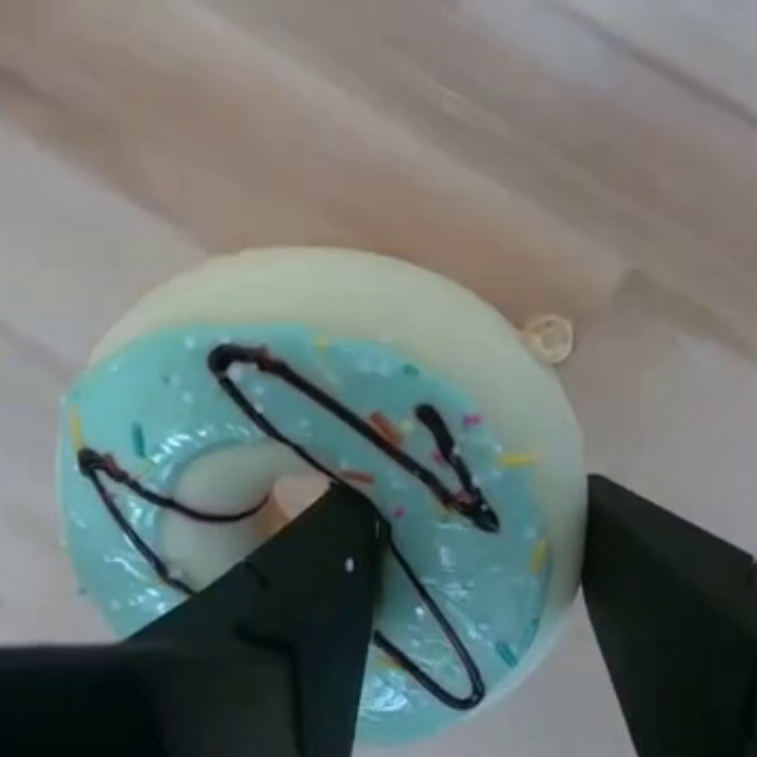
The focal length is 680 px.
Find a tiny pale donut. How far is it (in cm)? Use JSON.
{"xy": [303, 358], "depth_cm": 8.6}
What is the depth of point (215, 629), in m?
0.060
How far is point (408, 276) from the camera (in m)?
0.093
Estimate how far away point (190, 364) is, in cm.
8.9
